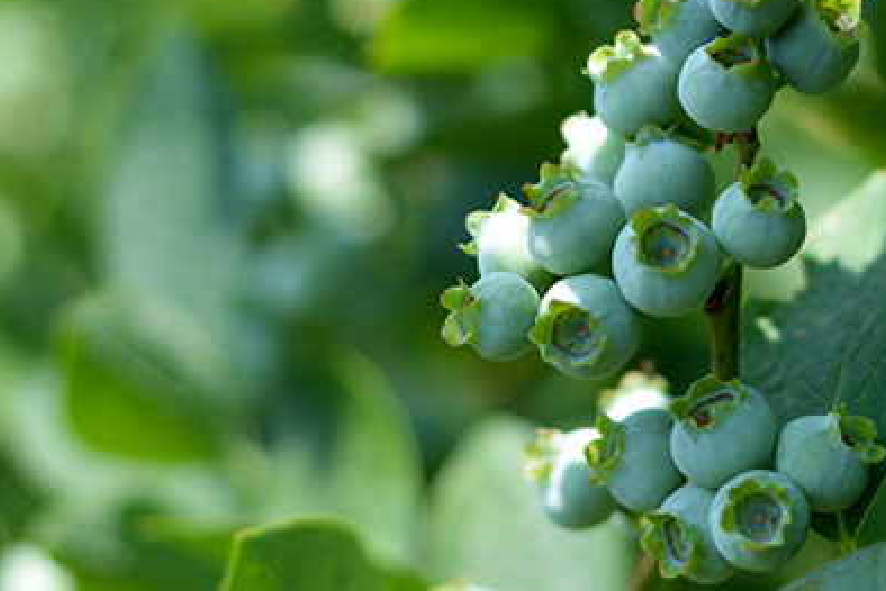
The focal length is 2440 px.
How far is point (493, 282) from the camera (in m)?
0.248
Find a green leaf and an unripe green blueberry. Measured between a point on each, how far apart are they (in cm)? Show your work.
Green leaf: pixel (860, 315), depth ~ 25.7 cm
Unripe green blueberry: pixel (666, 261), depth ~ 24.1 cm
Difference in the image plane ~ 2.2 cm
Depth difference = 25.7 - 24.1 = 1.6 cm
Total distance = sqrt(difference in the image plane**2 + depth difference**2) = sqrt(2.2**2 + 1.6**2) = 2.7 cm
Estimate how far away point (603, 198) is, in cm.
24.7
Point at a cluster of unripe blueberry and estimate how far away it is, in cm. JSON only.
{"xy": [671, 255], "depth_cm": 24.1}
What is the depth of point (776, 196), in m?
0.241
